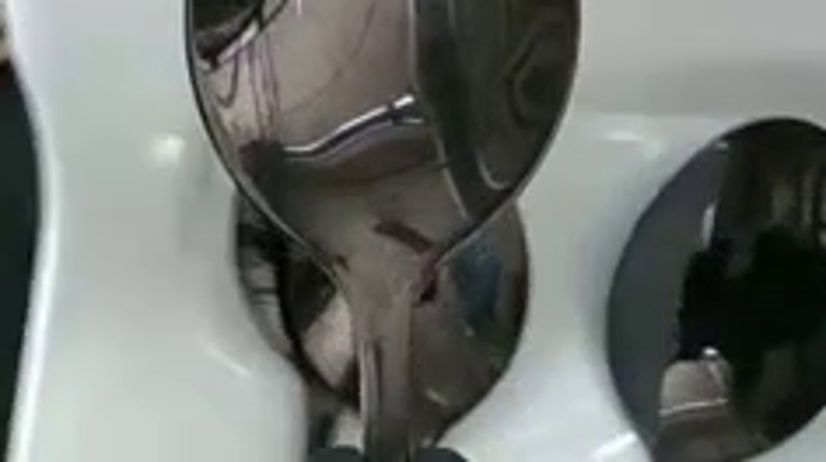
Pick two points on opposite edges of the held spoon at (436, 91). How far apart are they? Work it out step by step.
Physical size: about 3.4 cm
Endpoints: (194, 91), (568, 91)
Size in pixels = 568 - 194 = 374 px
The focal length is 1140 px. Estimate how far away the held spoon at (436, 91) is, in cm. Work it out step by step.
Distance from the camera = focal length * physical size / size in pixels = 1140 * 3.4 / 374 = 10.4 cm
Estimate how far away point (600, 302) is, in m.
0.193
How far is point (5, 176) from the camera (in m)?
0.240
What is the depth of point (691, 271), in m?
0.185
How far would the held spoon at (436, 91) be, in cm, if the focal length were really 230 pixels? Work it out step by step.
Distance from the camera = focal length * physical size / size in pixels = 230 * 3.4 / 374 = 2.1 cm
